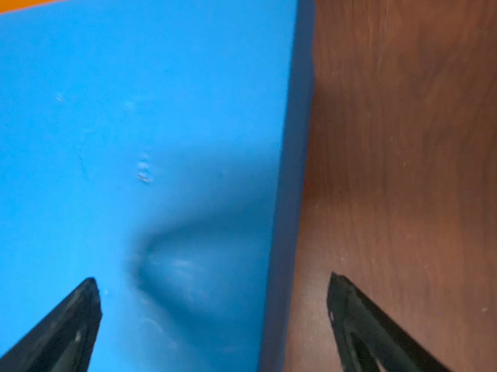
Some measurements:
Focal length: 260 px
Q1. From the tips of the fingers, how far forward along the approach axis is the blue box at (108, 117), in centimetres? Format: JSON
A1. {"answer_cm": 5.0}

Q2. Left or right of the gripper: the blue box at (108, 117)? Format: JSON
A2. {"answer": "left"}

